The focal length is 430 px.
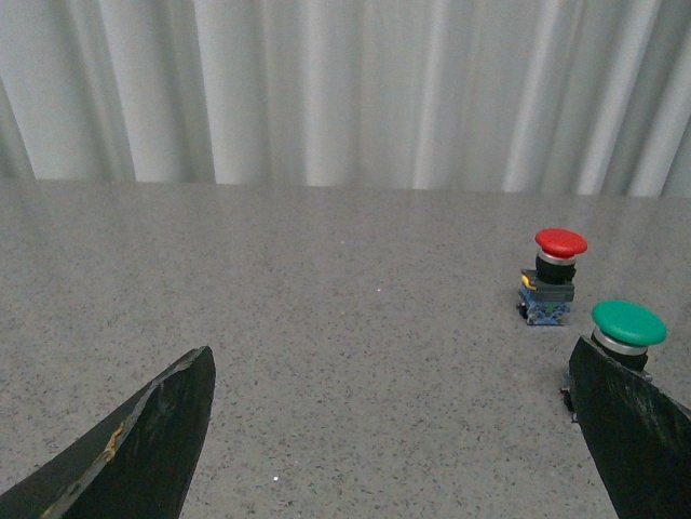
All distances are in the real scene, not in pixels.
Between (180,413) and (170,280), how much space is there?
36.8cm

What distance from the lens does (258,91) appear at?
626 mm

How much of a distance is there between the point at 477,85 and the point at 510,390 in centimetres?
46.3

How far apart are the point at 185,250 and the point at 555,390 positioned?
0.39 metres

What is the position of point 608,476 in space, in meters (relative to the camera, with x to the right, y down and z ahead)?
(0.053, 0.043, 0.087)

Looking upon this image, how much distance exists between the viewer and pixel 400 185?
0.67 metres

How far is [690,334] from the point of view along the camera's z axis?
0.36 metres

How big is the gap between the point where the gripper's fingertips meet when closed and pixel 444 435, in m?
0.19

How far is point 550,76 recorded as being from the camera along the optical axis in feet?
1.92

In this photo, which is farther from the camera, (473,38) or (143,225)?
(473,38)

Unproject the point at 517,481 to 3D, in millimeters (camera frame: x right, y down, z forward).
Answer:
(97, 121, 239)

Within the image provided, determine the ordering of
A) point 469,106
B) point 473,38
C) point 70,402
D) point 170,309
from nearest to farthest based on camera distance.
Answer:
point 70,402 < point 170,309 < point 473,38 < point 469,106

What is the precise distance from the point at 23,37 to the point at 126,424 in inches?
29.17

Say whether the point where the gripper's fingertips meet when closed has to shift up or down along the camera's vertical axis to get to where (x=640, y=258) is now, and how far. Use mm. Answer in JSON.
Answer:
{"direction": "up", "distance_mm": 29}

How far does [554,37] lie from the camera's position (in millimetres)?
559

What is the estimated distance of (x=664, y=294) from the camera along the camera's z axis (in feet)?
1.35

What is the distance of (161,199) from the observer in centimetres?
61.6

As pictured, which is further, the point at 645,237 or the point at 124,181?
the point at 124,181

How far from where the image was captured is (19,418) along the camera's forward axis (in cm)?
27.2

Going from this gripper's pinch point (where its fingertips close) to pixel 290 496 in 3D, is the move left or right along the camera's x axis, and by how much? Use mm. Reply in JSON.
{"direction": "left", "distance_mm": 38}

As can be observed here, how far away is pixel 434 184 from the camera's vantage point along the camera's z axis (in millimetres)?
665

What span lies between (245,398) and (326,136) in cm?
44.6

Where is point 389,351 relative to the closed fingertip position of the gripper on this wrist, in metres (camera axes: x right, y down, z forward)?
(0.025, 0.045, 0.232)

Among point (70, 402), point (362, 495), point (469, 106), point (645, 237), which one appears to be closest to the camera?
point (362, 495)

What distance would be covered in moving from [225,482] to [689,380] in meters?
0.33

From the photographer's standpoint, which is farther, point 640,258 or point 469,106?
point 469,106

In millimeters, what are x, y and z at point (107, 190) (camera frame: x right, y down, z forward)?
(-358, -113, 645)
